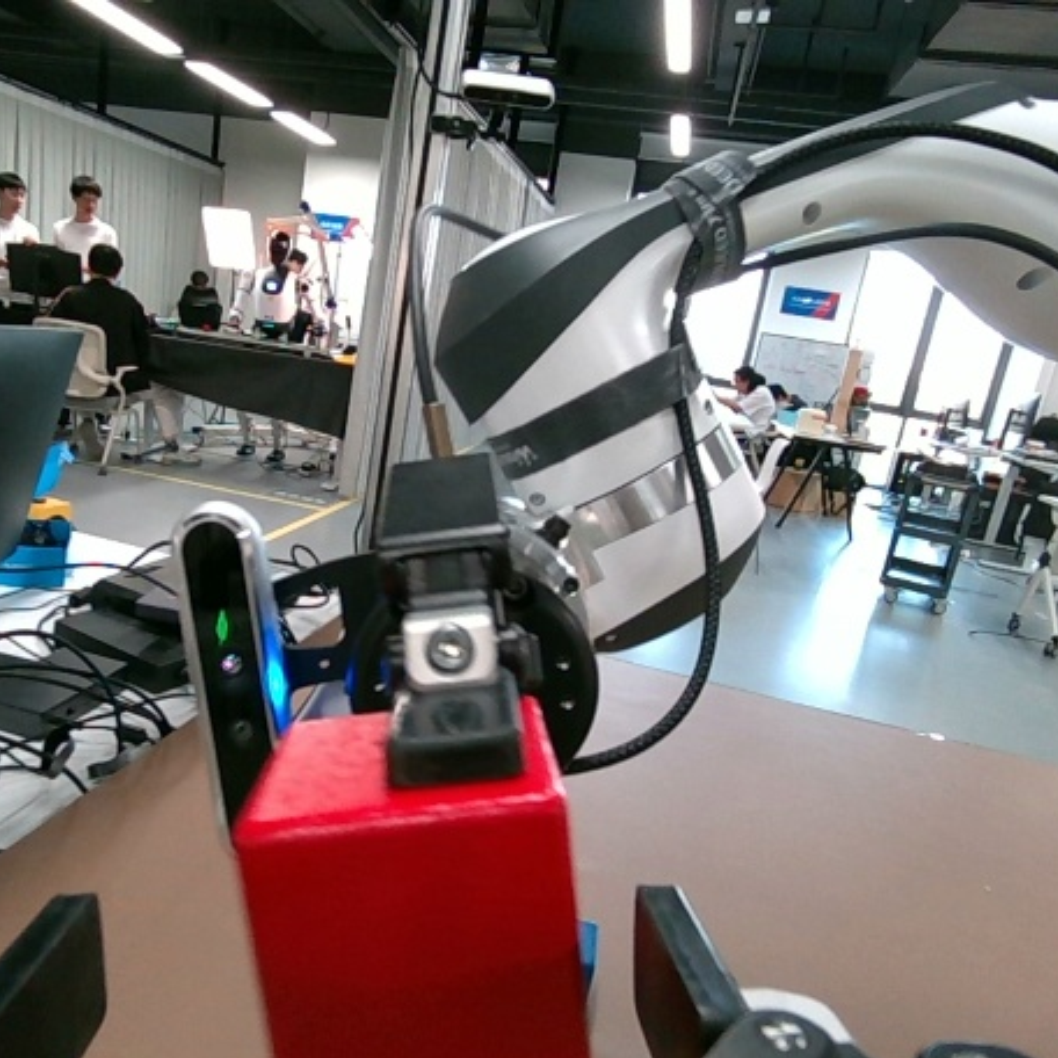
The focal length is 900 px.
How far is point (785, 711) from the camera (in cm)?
127.1
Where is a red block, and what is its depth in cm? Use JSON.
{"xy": [411, 906], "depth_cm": 18.2}
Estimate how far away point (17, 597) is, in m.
1.275
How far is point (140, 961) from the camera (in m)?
0.620
